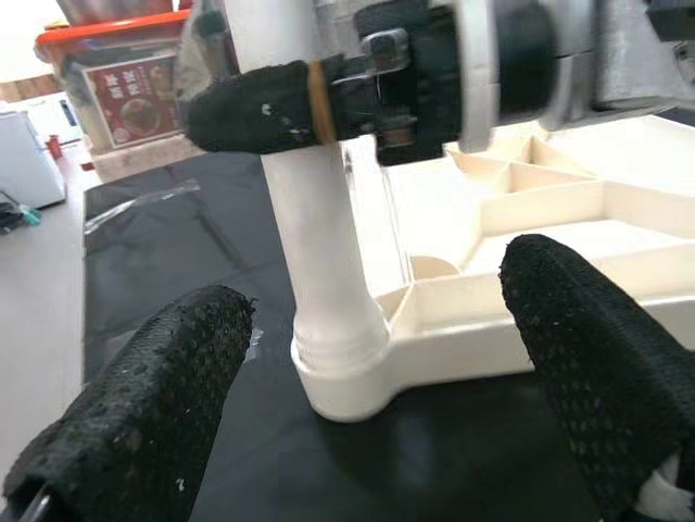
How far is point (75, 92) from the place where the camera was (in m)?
0.996

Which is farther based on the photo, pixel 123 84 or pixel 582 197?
pixel 123 84

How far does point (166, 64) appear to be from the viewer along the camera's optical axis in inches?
40.82

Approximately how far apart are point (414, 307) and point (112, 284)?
324 millimetres

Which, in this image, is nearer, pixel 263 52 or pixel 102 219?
pixel 263 52

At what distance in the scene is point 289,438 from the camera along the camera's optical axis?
0.242 meters

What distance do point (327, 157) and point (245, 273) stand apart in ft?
0.812

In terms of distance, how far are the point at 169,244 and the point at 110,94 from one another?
71.6 cm

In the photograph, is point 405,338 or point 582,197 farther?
point 582,197

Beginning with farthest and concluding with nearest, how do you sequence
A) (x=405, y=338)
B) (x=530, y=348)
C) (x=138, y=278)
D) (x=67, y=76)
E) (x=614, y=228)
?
(x=67, y=76), (x=138, y=278), (x=614, y=228), (x=405, y=338), (x=530, y=348)

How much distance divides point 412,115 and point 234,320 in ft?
0.302

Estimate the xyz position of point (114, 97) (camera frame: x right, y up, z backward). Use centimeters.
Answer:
(-54.4, 36.7, -101.0)

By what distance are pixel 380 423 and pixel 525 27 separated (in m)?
0.195

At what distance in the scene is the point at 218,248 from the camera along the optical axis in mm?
461

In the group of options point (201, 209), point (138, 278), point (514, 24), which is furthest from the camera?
point (201, 209)

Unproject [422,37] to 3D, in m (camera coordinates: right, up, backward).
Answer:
(0.021, 0.068, -0.137)

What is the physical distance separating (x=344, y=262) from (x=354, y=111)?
0.266 feet

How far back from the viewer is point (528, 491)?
0.200 m

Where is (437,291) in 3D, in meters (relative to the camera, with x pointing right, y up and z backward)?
(0.046, -0.018, -0.247)

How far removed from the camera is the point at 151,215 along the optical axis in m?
0.579

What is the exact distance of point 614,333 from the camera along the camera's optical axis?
65 millimetres

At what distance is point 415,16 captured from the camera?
13.8cm

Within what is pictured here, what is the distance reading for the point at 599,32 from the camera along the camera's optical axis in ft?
0.433
